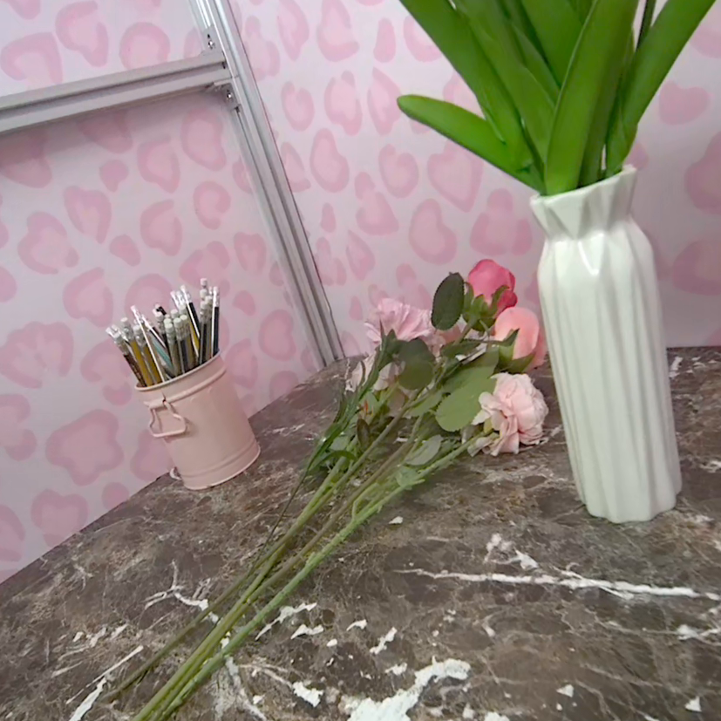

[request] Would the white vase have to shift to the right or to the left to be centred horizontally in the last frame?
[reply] left
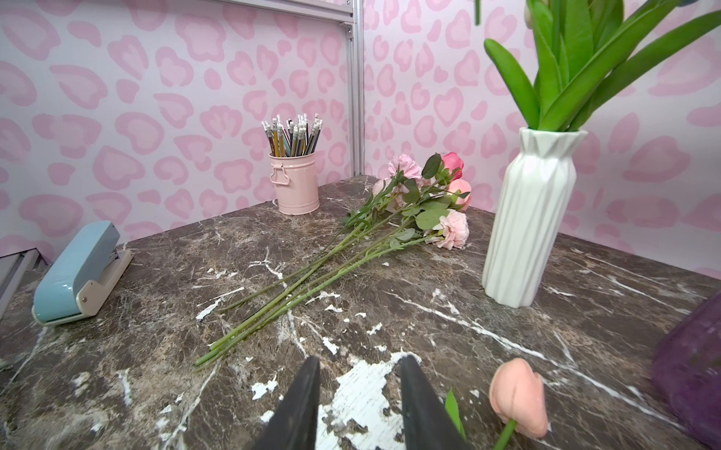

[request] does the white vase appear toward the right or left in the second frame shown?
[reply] right
